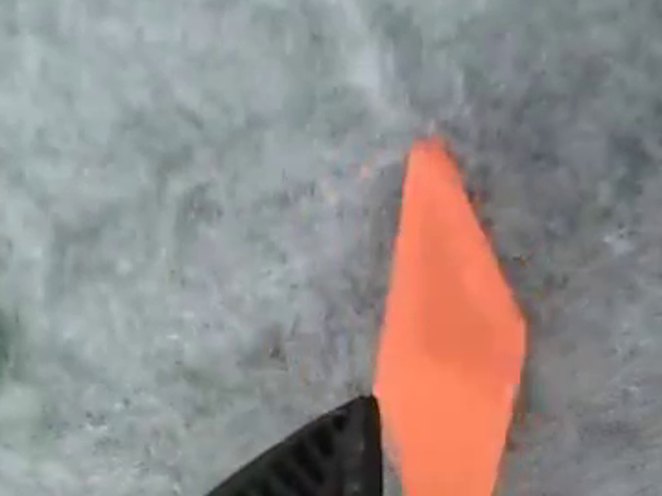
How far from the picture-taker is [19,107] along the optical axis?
150mm

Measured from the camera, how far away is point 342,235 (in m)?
0.148

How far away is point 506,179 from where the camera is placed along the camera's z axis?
0.142 m

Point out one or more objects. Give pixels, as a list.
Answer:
- orange parallelogram (449, 362)

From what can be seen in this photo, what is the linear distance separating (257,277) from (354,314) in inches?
0.73

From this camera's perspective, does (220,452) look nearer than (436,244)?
No

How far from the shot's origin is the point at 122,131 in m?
0.148

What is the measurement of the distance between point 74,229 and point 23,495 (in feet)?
0.179

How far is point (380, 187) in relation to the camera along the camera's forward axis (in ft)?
0.476

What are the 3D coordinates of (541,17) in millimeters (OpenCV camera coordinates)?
(34, -38, 135)

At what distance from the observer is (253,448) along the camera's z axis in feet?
0.525

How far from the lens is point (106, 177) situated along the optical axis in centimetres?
15.1

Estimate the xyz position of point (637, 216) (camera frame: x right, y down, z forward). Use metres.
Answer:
(0.054, -0.006, 0.142)

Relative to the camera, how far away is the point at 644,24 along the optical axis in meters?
0.134

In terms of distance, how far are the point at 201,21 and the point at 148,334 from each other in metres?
0.056

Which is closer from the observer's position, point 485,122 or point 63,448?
point 485,122

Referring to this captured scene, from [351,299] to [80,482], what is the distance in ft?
0.211
